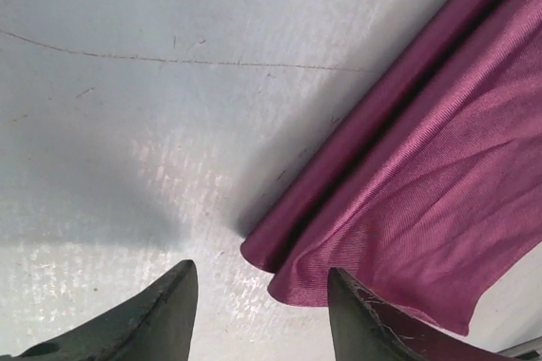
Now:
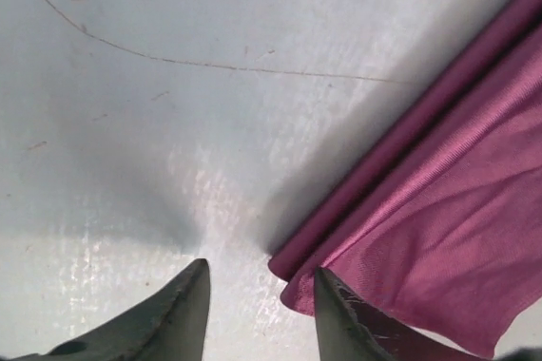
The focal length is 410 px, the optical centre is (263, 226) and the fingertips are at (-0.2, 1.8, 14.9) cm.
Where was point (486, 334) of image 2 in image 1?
[459, 312]
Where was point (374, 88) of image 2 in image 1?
[317, 77]
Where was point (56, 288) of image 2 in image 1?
out of view
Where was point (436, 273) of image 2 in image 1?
[412, 252]
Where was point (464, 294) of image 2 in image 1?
[438, 274]
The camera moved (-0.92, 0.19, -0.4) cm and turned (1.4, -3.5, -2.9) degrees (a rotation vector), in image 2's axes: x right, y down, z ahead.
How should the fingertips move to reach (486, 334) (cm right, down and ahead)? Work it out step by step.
Same point in image 1: (459, 312)
Lens distortion: small
Without the rotation = (459, 312) rotated by (-1.4, 3.5, 2.9) degrees = (487, 336)
Disparity in y = 336 - 334 = 2 px, too small to triangulate
Depth by eye ≈ 29.7 cm
Right of the camera ≈ 16.3 cm
Down from the camera ≈ 8.0 cm
From the fingertips = (right, down, depth) - fingertips = (16.3, 8.0, 29.7) - (-0.2, 1.8, 14.9) = (16.5, 6.2, 14.8) cm
Between the fingers? no
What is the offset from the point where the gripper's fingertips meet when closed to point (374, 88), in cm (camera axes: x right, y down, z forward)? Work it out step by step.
Same point in image 1: (317, 77)
Lens distortion: small
Without the rotation = (317, 77) rotated by (-1.4, 3.5, 2.9) degrees = (349, 90)
Disparity in x = 349 - 374 = -25 px
Pixels from centre = 349 - 263 = 86 px
Depth = (focal length * move right - pixels from centre * move ahead) / disparity = (410 * (-0.92) - 86 * (-0.4)) / (-25) = (-377.2 - (-34.4)) / (-25) = -342.8 / (-25) = 13.7 cm
Right of the camera = (x - centre x) * depth / focal length = (374 - 263) * 13.7 / 410 = 3.7 cm
Down from the camera = (y - centre y) * depth / focal length = (88 - 226) * 13.7 / 410 = -4.6 cm
From the fingertips = (right, down, depth) - fingertips = (3.7, -4.6, 13.7) - (-0.2, 1.8, 14.9) = (3.9, -6.4, -1.2) cm
Between the fingers? no
